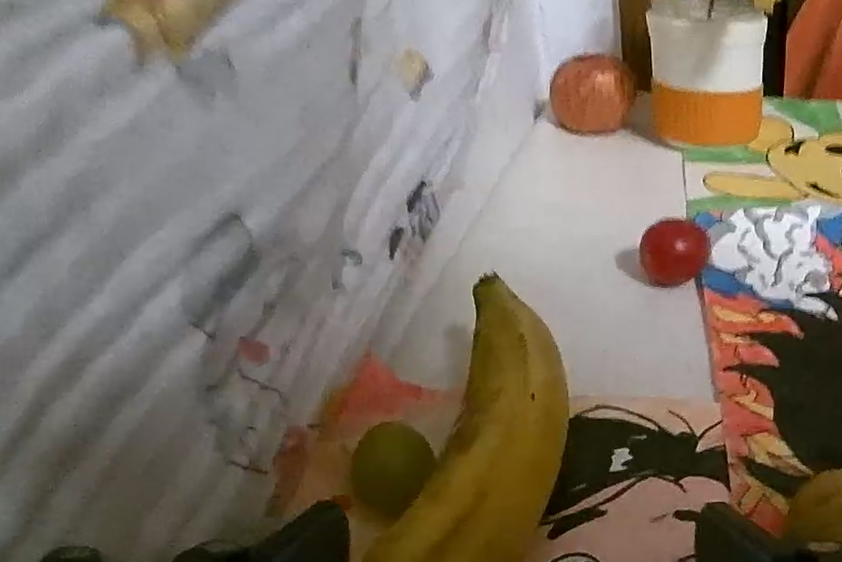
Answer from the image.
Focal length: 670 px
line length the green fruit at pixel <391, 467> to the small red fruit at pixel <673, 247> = 16 centimeters.
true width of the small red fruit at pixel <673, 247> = 3 centimeters.
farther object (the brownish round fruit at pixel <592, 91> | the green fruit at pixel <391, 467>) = The brownish round fruit.
